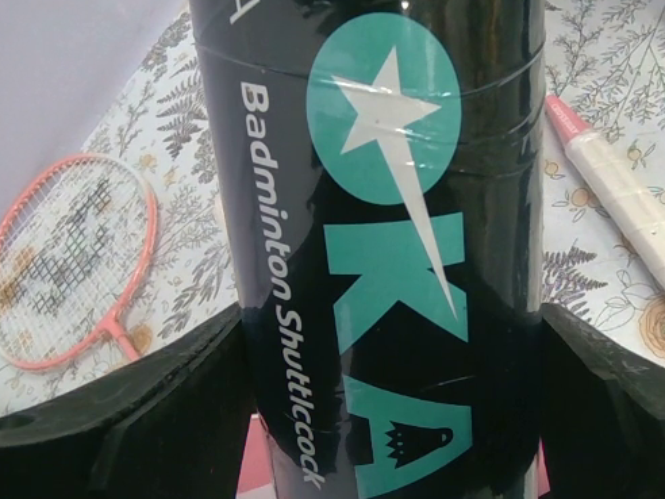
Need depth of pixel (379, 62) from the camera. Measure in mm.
Somewhere near 87 mm.
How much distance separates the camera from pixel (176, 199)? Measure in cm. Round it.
Around 54 cm.
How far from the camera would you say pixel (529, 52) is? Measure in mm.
Its depth is about 94 mm.
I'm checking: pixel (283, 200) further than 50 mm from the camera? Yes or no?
Yes.
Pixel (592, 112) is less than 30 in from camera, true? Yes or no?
Yes.
